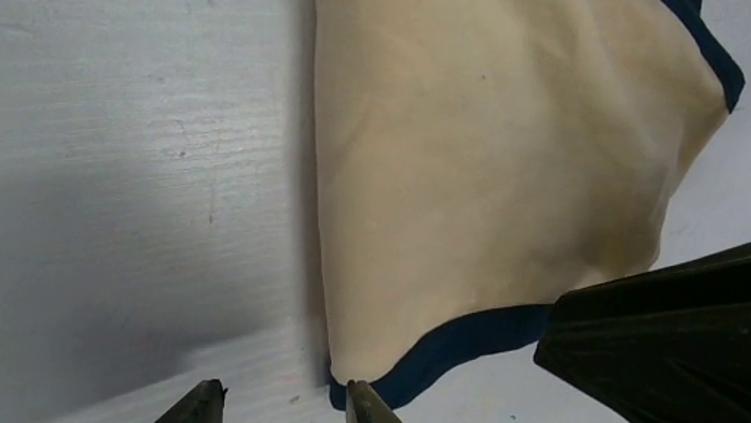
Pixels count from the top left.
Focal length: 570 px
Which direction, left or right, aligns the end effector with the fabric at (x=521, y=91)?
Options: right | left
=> right
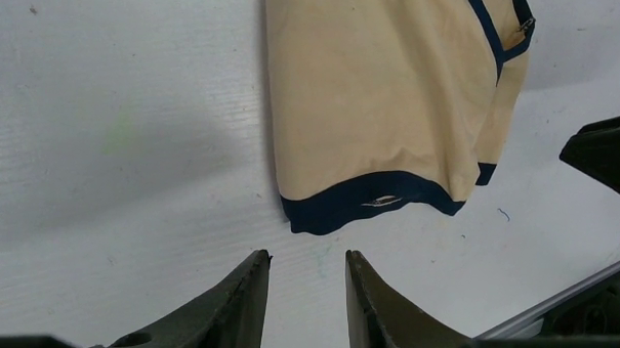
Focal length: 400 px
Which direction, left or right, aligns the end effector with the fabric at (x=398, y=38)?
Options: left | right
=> right
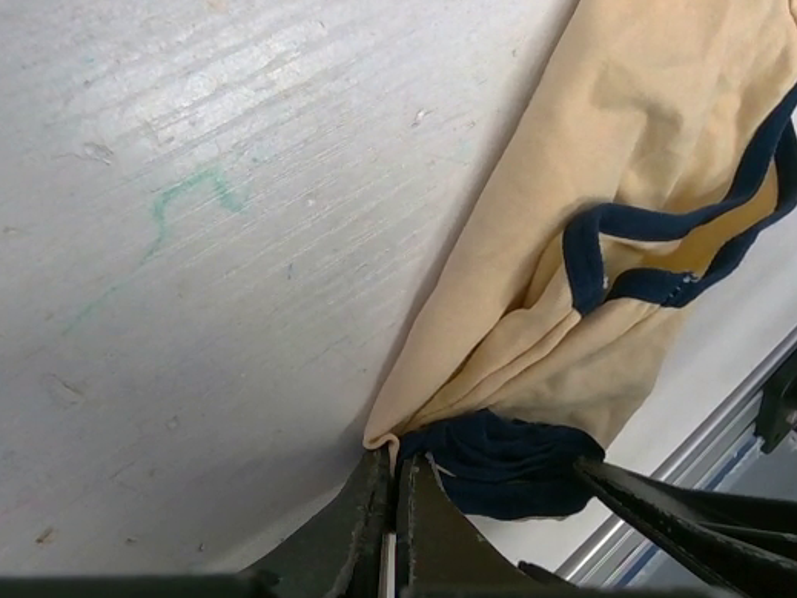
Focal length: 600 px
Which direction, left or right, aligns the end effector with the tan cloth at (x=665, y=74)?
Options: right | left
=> right
